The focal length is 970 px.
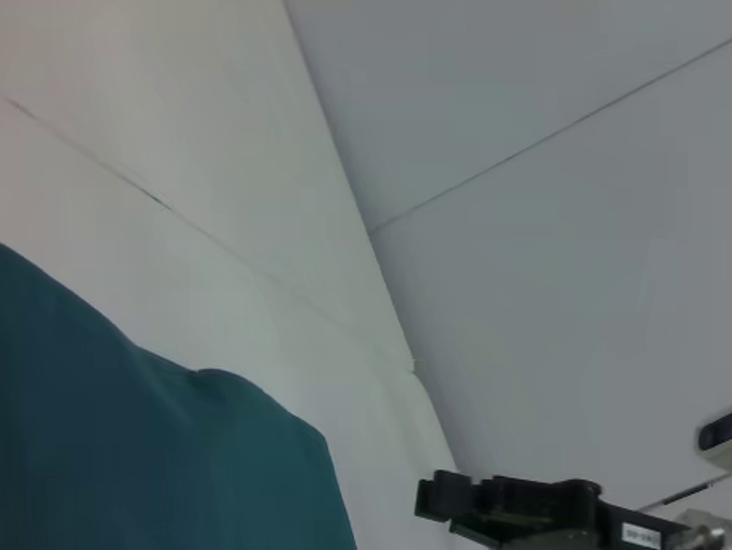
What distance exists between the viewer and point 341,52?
1.157m

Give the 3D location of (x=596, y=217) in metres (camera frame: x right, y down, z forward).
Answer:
(0.230, -0.057, 0.988)

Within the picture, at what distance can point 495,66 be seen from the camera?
42.42 inches

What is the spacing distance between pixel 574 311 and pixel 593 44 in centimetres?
28.7

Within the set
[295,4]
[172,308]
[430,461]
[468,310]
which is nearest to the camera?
[172,308]

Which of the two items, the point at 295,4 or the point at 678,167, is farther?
the point at 295,4

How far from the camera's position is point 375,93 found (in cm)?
112.5

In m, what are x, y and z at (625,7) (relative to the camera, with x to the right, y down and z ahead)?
(0.267, -0.276, 1.039)

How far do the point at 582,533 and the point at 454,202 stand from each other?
55.7 cm

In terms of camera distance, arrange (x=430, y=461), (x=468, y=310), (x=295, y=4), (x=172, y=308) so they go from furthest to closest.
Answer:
(x=295, y=4) → (x=468, y=310) → (x=430, y=461) → (x=172, y=308)

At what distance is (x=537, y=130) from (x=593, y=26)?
0.403 feet

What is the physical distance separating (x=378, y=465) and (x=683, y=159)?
1.527ft

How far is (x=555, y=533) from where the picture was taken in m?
0.552

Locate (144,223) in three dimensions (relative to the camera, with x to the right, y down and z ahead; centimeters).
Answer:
(-12.3, -2.9, 54.3)

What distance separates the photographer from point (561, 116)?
40.64 inches

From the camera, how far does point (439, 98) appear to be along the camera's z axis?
1.093m

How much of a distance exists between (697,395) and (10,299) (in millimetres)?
704

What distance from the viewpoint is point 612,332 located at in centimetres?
94.8

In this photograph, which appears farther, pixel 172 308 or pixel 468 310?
pixel 468 310

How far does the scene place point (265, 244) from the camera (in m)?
0.721

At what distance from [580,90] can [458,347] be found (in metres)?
0.295

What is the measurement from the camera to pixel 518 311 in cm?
99.0

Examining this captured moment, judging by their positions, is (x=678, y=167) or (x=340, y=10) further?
(x=340, y=10)
